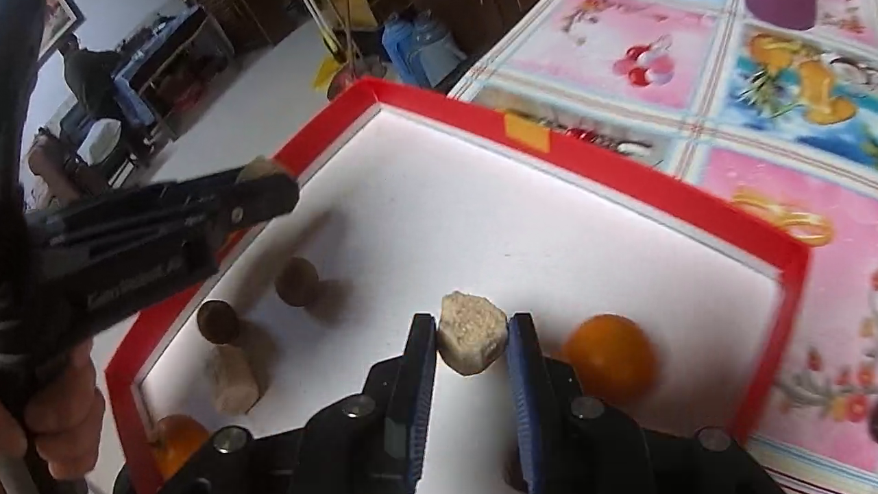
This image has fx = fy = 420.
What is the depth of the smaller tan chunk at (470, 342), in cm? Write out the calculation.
Actual size ≈ 2.4 cm
Edge pixels: (465, 376), (478, 297)
Size in the image = √((478 - 465)² + (376 - 297)²) = 80 px
Distance from the camera = focal length × actual size / size in the image = 420 × 2.4 / 80 = 12.6 cm
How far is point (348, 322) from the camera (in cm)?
18.1
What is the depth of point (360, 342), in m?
0.174
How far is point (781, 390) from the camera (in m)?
0.115
